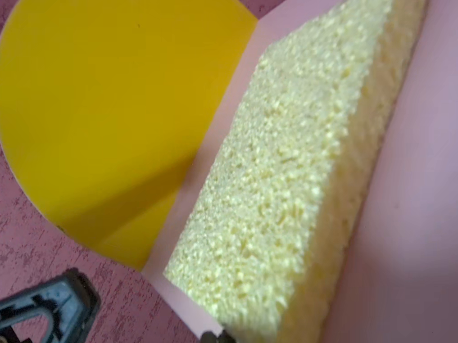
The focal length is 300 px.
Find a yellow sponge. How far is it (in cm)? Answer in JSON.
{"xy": [296, 193], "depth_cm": 9.0}
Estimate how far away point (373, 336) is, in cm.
6.8
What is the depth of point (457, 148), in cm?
7.2
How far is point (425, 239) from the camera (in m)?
0.07
